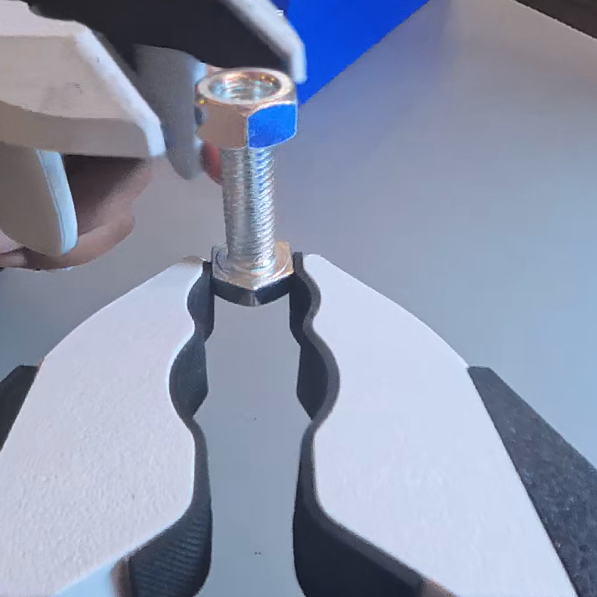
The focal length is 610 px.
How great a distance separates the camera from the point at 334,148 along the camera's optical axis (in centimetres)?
36.9

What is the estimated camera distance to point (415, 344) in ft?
0.332

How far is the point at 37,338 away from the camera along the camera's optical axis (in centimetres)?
26.6

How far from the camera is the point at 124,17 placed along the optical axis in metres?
0.137

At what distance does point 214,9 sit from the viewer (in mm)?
116

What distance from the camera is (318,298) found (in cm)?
11.3

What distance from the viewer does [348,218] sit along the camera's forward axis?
1.056 ft

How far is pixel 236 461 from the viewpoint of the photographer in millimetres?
224

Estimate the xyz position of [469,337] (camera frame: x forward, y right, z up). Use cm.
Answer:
(26.4, 7.0, -1.7)

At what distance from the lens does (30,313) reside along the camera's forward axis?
0.277m
